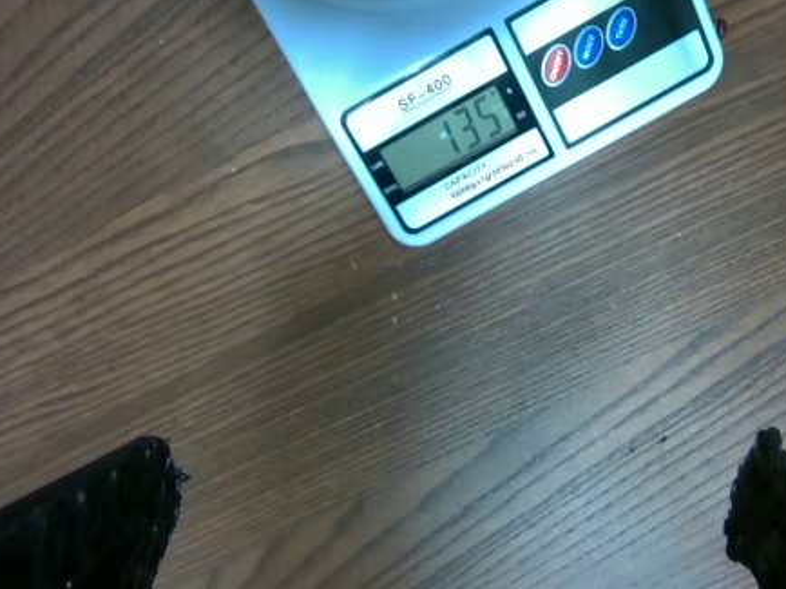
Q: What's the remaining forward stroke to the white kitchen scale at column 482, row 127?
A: 6.4 inches more.
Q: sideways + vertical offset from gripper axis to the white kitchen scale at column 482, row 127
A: 0.3 inches to the right and 0.7 inches up to line up with the white kitchen scale at column 482, row 127.
